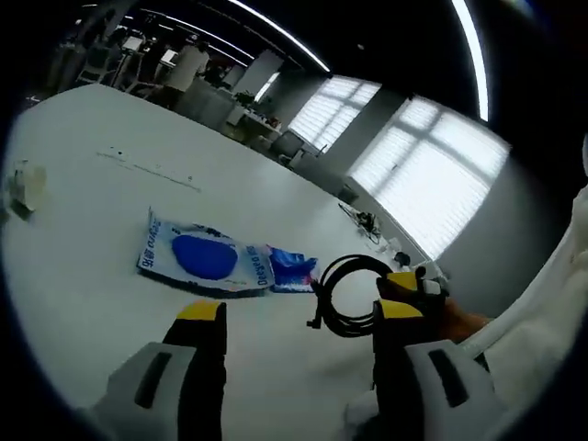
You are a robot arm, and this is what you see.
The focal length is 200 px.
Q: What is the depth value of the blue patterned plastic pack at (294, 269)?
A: 0.384 meters.
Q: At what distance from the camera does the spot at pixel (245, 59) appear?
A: 4.182 meters.
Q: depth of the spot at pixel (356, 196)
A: 2.528 meters.
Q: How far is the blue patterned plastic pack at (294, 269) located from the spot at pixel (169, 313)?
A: 0.258 meters.
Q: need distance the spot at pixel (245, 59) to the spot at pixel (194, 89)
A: 4.934 meters.
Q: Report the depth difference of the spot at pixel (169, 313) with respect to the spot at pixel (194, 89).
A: -0.920 meters.
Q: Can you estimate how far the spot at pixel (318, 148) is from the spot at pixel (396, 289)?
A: 3.476 meters.
